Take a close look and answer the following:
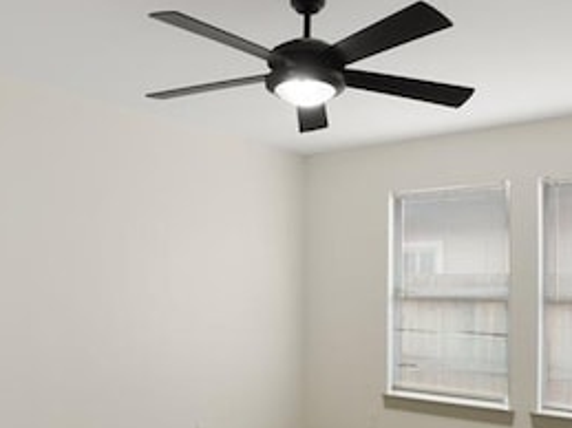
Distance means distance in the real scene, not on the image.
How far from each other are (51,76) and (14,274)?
1.13m

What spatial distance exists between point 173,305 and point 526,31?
111 inches

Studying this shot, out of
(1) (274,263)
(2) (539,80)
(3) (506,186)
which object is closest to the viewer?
(2) (539,80)

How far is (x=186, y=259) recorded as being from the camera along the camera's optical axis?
4.64 meters

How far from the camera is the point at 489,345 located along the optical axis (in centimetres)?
456

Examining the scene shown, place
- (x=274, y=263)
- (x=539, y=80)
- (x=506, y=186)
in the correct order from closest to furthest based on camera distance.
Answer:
(x=539, y=80) < (x=506, y=186) < (x=274, y=263)

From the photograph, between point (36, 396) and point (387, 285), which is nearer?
point (36, 396)

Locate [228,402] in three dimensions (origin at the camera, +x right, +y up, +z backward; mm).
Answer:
(-440, -1458, -4820)

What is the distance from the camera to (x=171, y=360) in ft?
14.5

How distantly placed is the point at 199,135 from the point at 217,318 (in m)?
1.36

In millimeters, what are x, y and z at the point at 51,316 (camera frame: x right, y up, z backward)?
(-1378, -618, -3780)

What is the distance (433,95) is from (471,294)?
259cm

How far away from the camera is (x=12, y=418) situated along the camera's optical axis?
3524 mm

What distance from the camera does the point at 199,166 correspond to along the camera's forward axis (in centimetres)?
479

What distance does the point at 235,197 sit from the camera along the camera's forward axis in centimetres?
505

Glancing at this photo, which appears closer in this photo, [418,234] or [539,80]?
[539,80]

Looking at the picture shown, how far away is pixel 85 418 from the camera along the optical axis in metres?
3.86

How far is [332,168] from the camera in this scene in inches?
217

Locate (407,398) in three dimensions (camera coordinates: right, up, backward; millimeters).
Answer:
(934, -1429, -4822)

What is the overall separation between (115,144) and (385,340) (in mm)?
2510

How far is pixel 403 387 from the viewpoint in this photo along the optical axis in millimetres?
4988

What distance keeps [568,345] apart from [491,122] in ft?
5.25

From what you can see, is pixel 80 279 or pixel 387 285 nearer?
pixel 80 279
